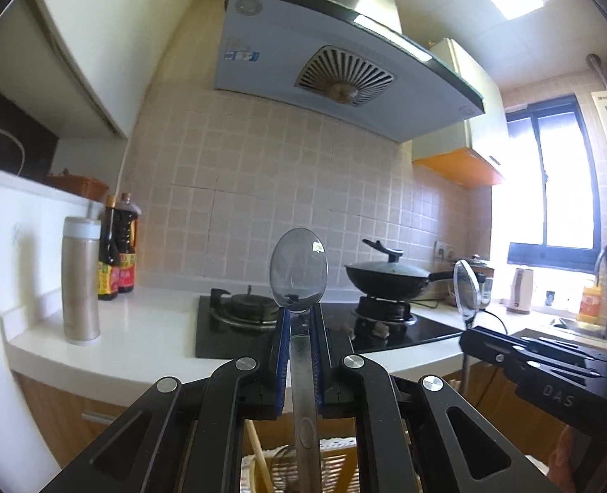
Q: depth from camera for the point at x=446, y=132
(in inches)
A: 36.8
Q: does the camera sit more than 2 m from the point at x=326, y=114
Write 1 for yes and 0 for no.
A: 0
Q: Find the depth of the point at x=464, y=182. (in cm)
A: 125.8
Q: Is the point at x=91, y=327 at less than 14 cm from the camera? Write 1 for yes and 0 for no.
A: 0
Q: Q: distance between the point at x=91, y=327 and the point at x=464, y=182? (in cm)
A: 169.6
